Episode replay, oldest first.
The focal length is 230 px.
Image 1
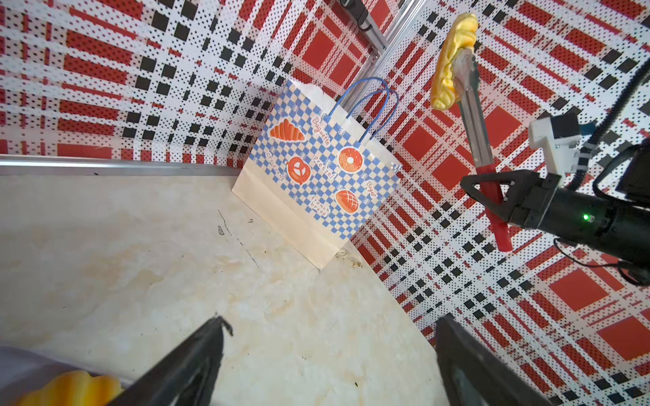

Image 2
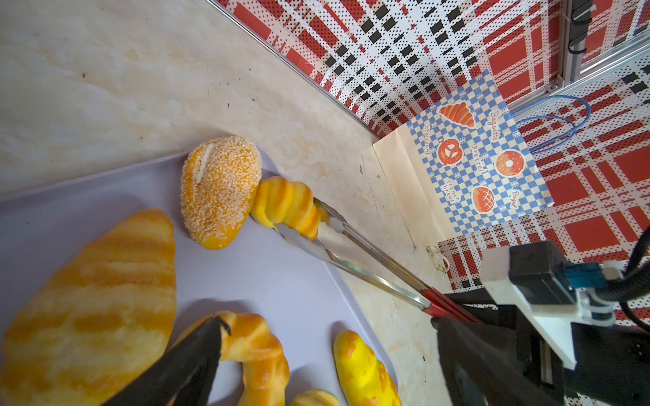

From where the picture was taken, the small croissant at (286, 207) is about 23.7cm away.
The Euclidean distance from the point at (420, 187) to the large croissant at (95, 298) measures 54.2cm.
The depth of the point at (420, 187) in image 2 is 53.6cm.
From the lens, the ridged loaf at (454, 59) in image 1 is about 34.0cm away.
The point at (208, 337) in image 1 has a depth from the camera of 8.7cm.
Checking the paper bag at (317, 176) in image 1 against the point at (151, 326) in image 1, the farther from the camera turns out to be the paper bag at (317, 176) in image 1.
